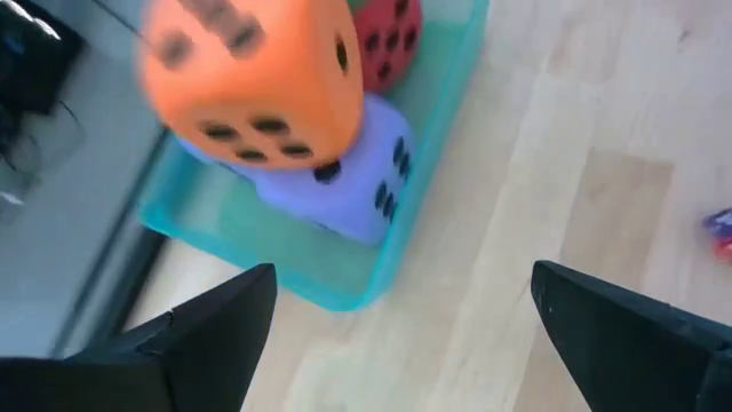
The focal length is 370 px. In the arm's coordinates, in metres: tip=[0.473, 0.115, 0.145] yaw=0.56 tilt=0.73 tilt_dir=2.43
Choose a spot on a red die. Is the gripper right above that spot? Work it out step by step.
Red die: at (387, 18)
Spot straight below the gripper: (443, 312)
Offset right in the image ≈ -0.016 m
Offset up in the image ≈ 0.170 m
Image right, in the arm's axes = (cos(yaw), sin(yaw)) = (cos(0.56), sin(0.56)) = (0.847, 0.531)
Image up, in the arm's axes = (-sin(yaw), cos(yaw)) = (-0.531, 0.847)
Move = offset right × image right + offset up × image up = -0.016 × (0.847, 0.531) + 0.170 × (-0.531, 0.847) = (-0.104, 0.135) m
New position = tip + move = (0.473, 0.115) + (-0.104, 0.135) = (0.369, 0.250) m
Length of the move = √((-0.104)² + 0.135²) = 0.170 m
Lined up (within 0.02 m)? 0.170 ≥ 0.02, so no
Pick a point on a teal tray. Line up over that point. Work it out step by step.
Teal tray: at (201, 206)
Spot straight below the gripper: (443, 312)
Offset right in the image ≈ -0.203 m
Offset up in the image ≈ 0.093 m
Image right, in the arm's axes = (cos(yaw), sin(yaw)) = (cos(0.56), sin(0.56)) = (0.847, 0.531)
Image up, in the arm's axes = (-sin(yaw), cos(yaw)) = (-0.531, 0.847)
Move = offset right × image right + offset up × image up = -0.203 × (0.847, 0.531) + 0.093 × (-0.531, 0.847) = (-0.221, -0.029) m
New position = tip + move = (0.473, 0.115) + (-0.221, -0.029) = (0.252, 0.086) m
Length of the move = √((-0.221)² + (-0.029)²) = 0.223 m
Already lined up (within 0.02 m)? 0.223 ≥ 0.02, so no
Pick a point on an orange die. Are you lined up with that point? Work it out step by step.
Orange die: at (253, 79)
Spot straight below the gripper: (443, 312)
Offset right in the image ≈ -0.049 m
Offset up in the image ≈ 0.070 m
Image right, in the arm's axes = (cos(yaw), sin(yaw)) = (cos(0.56), sin(0.56)) = (0.847, 0.531)
Image up, in the arm's axes = (-sin(yaw), cos(yaw)) = (-0.531, 0.847)
Move = offset right × image right + offset up × image up = -0.049 × (0.847, 0.531) + 0.070 × (-0.531, 0.847) = (-0.079, 0.033) m
New position = tip + move = (0.473, 0.115) + (-0.079, 0.033) = (0.394, 0.148) m
Length of the move = √((-0.079)² + 0.033²) = 0.086 m
Lined up (within 0.02 m)? 0.086 ≥ 0.02, so no
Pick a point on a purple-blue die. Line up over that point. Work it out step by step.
Purple-blue die: at (341, 195)
Spot straight below the gripper: (443, 312)
Offset right in the image ≈ -0.043 m
Offset up in the image ≈ 0.055 m
Image right, in the arm's axes = (cos(yaw), sin(yaw)) = (cos(0.56), sin(0.56)) = (0.847, 0.531)
Image up, in the arm's axes = (-sin(yaw), cos(yaw)) = (-0.531, 0.847)
Move = offset right × image right + offset up × image up = -0.043 × (0.847, 0.531) + 0.055 × (-0.531, 0.847) = (-0.066, 0.024) m
New position = tip + move = (0.473, 0.115) + (-0.066, 0.024) = (0.407, 0.139) m
Length of the move = √((-0.066)² + 0.024²) = 0.070 m
Already lined up (within 0.02 m)? 0.070 ≥ 0.02, so no
